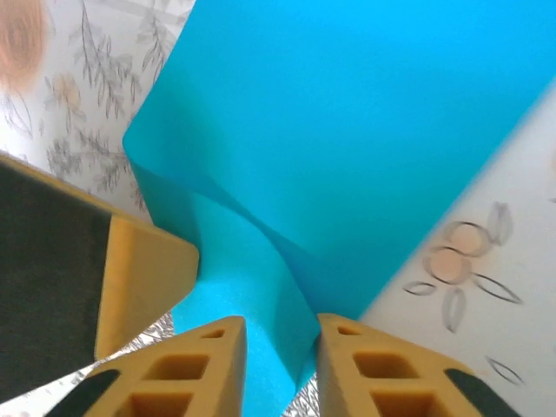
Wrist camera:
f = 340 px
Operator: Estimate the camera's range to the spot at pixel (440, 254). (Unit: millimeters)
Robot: 85 millimeters, roughly.
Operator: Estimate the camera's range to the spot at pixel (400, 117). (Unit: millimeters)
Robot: 86 millimeters, roughly.
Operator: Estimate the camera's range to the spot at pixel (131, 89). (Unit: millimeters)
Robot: 126 millimeters, roughly.
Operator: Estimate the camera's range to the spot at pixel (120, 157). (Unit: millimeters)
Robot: 132 millimeters, roughly.
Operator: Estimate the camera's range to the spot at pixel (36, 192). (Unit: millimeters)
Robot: 72 millimeters, roughly.
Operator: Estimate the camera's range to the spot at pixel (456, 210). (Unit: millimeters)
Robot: 83 millimeters, roughly.
